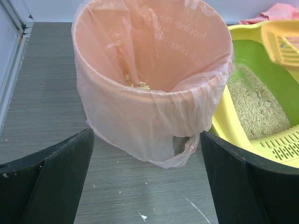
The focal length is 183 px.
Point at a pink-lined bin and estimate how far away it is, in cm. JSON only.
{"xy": [139, 93], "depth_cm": 22.5}
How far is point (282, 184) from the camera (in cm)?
5.9
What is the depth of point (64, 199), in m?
0.097
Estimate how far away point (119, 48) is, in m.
0.373
